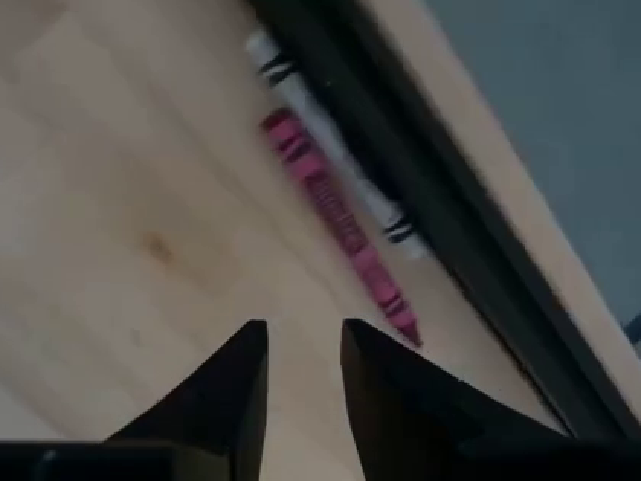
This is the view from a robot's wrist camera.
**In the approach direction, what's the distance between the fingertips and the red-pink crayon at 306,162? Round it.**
5 centimeters.

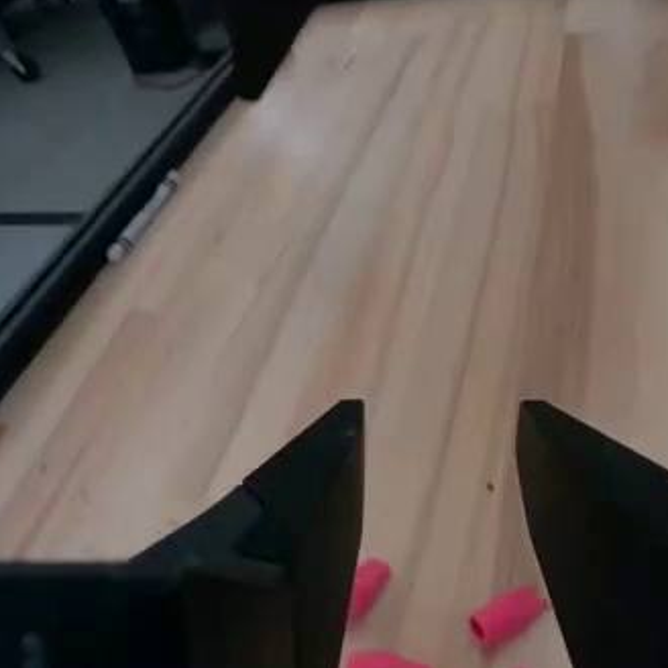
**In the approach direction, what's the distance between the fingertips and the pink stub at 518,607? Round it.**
6 centimeters.

